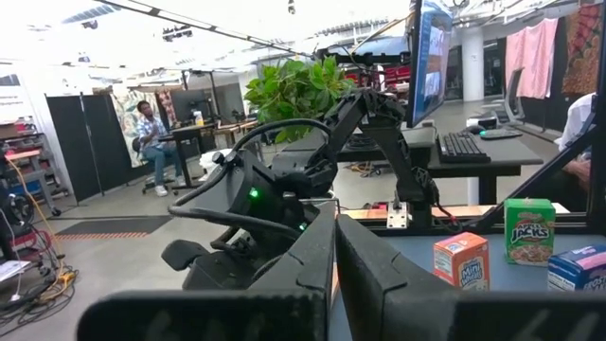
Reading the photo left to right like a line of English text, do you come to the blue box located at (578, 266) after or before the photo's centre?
After
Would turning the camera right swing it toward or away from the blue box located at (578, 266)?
Toward
